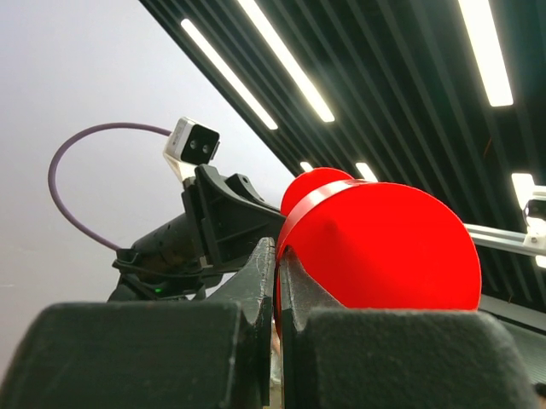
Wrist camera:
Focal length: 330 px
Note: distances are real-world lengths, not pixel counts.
the spot at (307, 164) to the spot at (226, 20) dist:
5.5 ft
extra camera distance the spot at (307, 164) compared to the spot at (218, 247):
11.1 ft
the spot at (428, 327) observed depth:
0.1 ft
direct distance the spot at (477, 14)–the spot at (218, 247):
5.5 ft
line length the spot at (428, 327) to the spot at (299, 75):
8.5 ft
the spot at (524, 284)-the spot at (226, 20) closer to camera:
The spot at (226, 20)
deeper of the spot at (477, 14) and the spot at (299, 75):
The spot at (299, 75)
